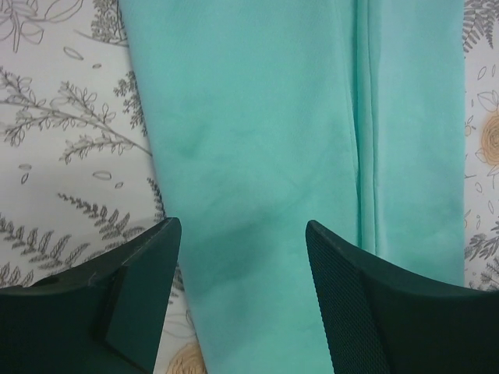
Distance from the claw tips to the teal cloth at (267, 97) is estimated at 7.8 centimetres.
